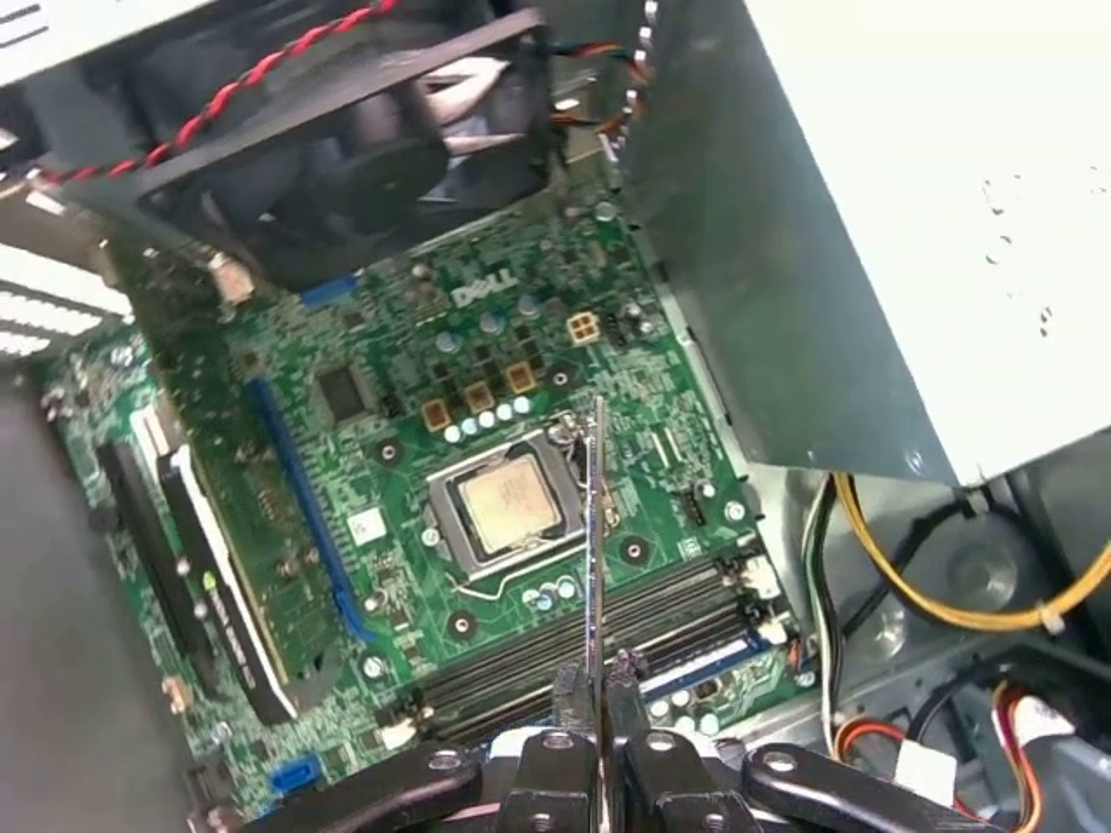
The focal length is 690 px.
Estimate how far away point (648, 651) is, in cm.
27.0
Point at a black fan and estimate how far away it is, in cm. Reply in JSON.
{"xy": [387, 143], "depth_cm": 16.6}
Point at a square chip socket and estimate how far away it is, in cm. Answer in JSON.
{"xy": [507, 504], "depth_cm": 27.2}
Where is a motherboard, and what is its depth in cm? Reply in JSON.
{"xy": [330, 472], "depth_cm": 27.8}
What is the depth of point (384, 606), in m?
0.276
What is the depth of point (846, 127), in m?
0.139
